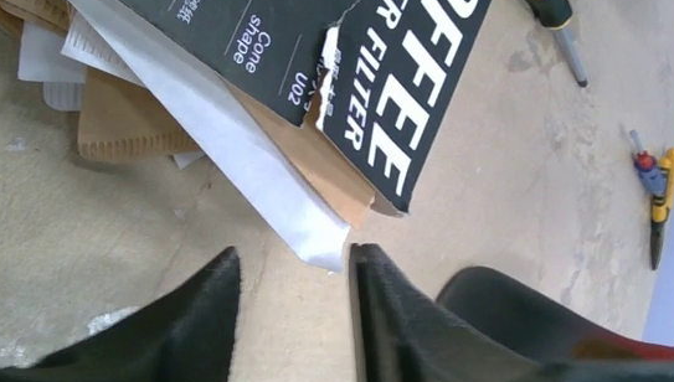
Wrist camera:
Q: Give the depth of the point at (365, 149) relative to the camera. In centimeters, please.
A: 15 centimeters.
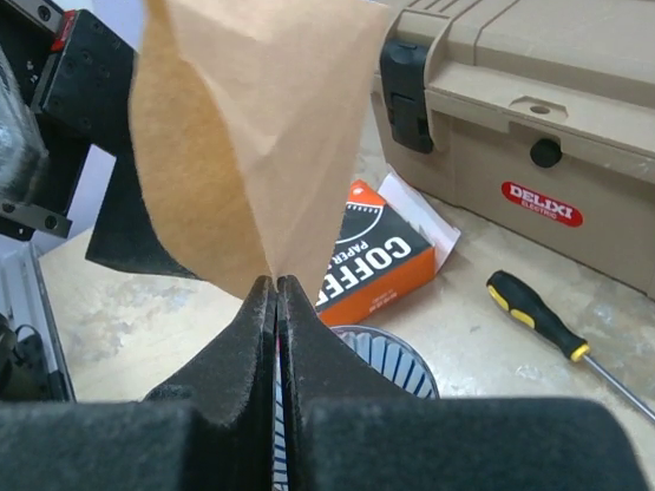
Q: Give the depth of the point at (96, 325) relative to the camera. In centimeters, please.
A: 59 centimeters.
